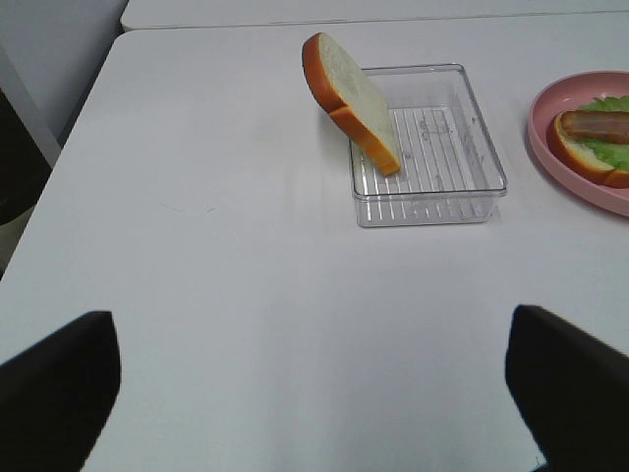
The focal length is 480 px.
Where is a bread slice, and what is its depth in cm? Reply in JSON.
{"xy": [339, 84], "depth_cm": 43.5}
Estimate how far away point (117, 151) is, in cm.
53.5
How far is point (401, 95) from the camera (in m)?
0.558
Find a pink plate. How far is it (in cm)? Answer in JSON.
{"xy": [571, 92], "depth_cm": 54.8}
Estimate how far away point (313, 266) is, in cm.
42.8
